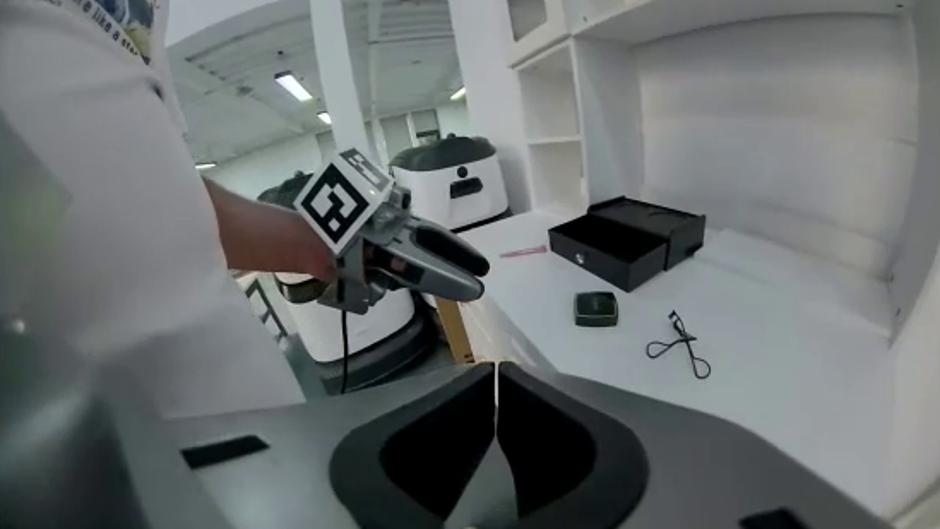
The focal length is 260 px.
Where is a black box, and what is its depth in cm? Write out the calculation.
Pixel: (625, 240)
Edges: (554, 228), (686, 258)
Span in pixels = sqrt((686 - 554)**2 + (258 - 228)**2) = 135 px
True span ~ 29.3 cm
Depth = focal length * true span / span in pixels = 260 * 29.3 / 135 = 56.4 cm
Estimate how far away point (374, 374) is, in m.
1.169
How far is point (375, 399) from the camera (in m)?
0.071
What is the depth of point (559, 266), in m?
0.543
